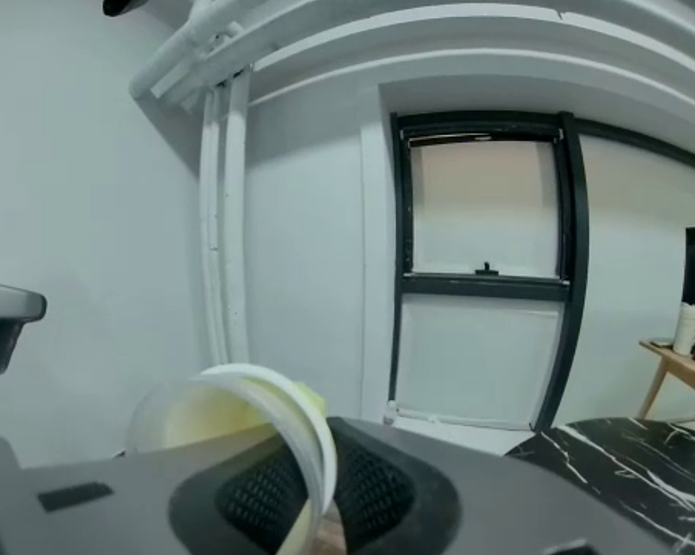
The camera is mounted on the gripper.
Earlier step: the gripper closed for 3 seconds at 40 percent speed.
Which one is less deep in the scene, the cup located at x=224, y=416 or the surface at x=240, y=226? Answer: The cup located at x=224, y=416
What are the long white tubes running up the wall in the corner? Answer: Pipes
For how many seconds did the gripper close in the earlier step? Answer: The gripper closed for 3 seconds.
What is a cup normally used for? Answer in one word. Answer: Drinking
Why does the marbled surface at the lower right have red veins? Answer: Its veins are white, not red.
